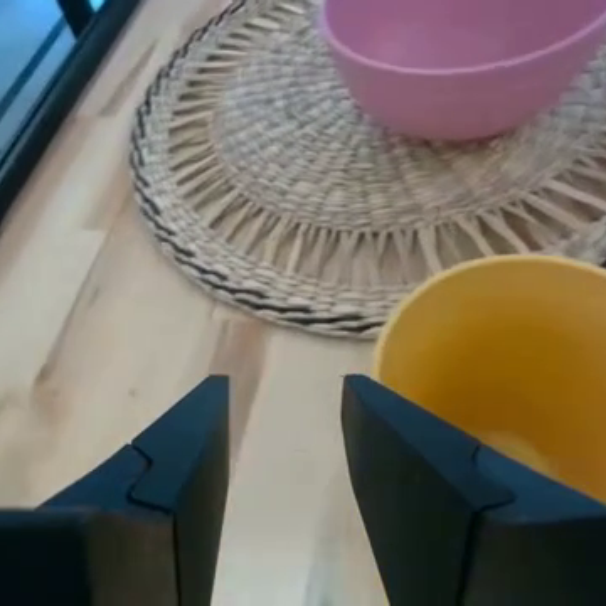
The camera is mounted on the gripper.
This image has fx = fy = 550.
Question: Hit the pink bowl @ x=480, y=78 from its left side, as seen in the image: would it move toward the picture's middle?
A) yes B) no
Answer: B

Question: Is the pixel column number of the pink bowl @ x=480, y=78 higher than that of the image's centre column?
A) yes B) no
Answer: A

Question: Shifting the gripper to the camera's right: is that moving closer to the cup @ x=532, y=345?
A) no B) yes
Answer: B

